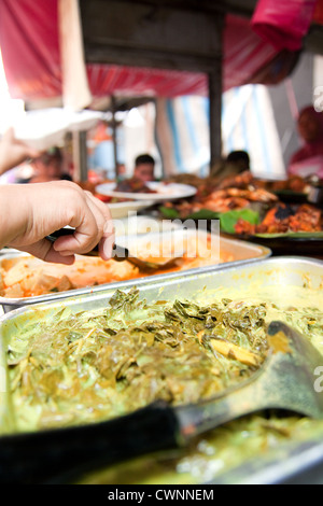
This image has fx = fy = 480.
Is the black spoon handle at (95, 251) small enough across to fit a 0.77 centimetres opening? Return JSON.
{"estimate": false}
What's the spatial distance between the serving spoon at (122, 254) and the black spoon handle at (95, 251)? Report lengths in centimeters. A rough figure will do. Return JSON.
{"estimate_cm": 4}
What's the camera depth reading for the black spoon handle at (95, 251)? Report lengths in centimeters. A rough figure will do. Return JSON.
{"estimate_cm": 59}
